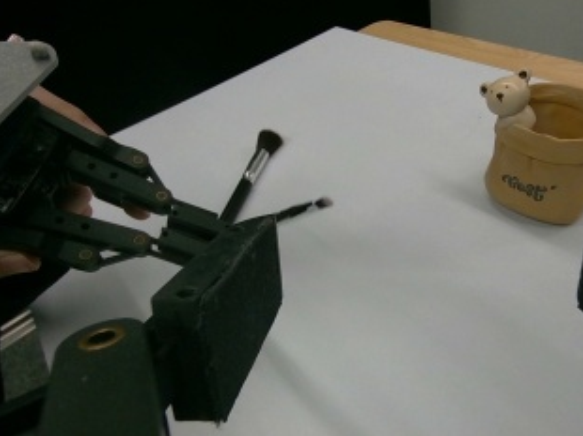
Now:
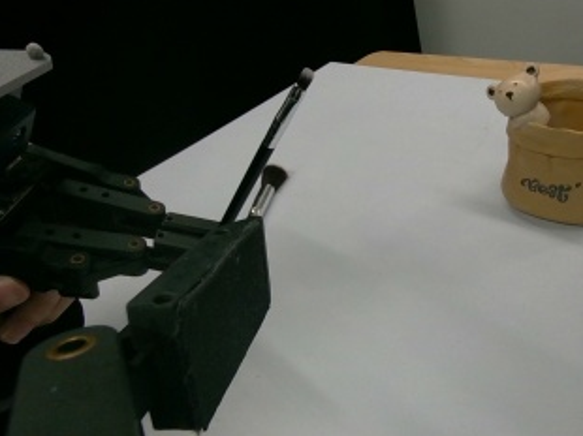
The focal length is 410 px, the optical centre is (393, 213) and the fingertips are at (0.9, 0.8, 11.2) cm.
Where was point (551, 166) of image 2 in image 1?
[531, 167]
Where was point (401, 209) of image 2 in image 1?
[389, 189]
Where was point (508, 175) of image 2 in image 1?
[491, 170]
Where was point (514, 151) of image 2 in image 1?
[499, 148]
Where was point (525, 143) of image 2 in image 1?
[509, 143]
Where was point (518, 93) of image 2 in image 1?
[508, 95]
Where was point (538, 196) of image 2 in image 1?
[516, 192]
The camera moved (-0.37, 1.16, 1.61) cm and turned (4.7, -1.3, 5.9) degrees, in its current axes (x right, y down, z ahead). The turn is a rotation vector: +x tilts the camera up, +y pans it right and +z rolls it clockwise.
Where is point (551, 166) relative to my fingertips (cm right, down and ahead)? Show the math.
Match in image 1: (531, 167)
Lens distortion: small
Corrected for the turn = (531, 167) rotated by (-4.7, 1.3, -5.9) degrees = (537, 186)
Shift in y = 186 − 166 = 20 px
Pixels from centre = 186 − 213 = -27 px
Depth = (focal length × move down − pixels from centre × move ahead) ÷ shift = (410 × 1.16 − (-27) × 1.61) ÷ 20 = (475.6 − (-43.47)) ÷ 20 = 519.07 ÷ 20 = 26.0 cm
Right of the camera = (x − centre x) × depth ÷ focal length = (551 − 393) × 26.0 ÷ 410 = 10.0 cm
Down from the camera = (y − centre y) × depth ÷ focal length = (166 − 213) × 26.0 ÷ 410 = -3.0 cm
Offset = (right, down, depth) − fingertips = (10.0, -3.0, 26.0) − (0.9, 0.8, 11.2) = (9.1, -3.8, 14.8) cm
Is that point where the fingertips would close? no
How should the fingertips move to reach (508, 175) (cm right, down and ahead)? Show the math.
Match in image 1: (491, 170)
Lens distortion: small
Corrected for the turn = (491, 170) rotated by (-4.7, 1.3, -5.9) degrees = (497, 193)
Shift in y = 193 − 175 = 18 px
Pixels from centre = 193 − 213 = -20 px
Depth = (focal length × move down − pixels from centre × move ahead) ÷ shift = (410 × 1.16 − (-20) × 1.61) ÷ 18 = (475.6 − (-32.2)) ÷ 18 = 507.8 ÷ 18 = 28.2 cm
Right of the camera = (x − centre x) × depth ÷ focal length = (508 − 393) × 28.2 ÷ 410 = 7.9 cm
Down from the camera = (y − centre y) × depth ÷ focal length = (175 − 213) × 28.2 ÷ 410 = -2.6 cm
Offset = (right, down, depth) − fingertips = (7.9, -2.6, 28.2) − (0.9, 0.8, 11.2) = (7.0, -3.4, 17.0) cm
Is that point where the fingertips would close? no
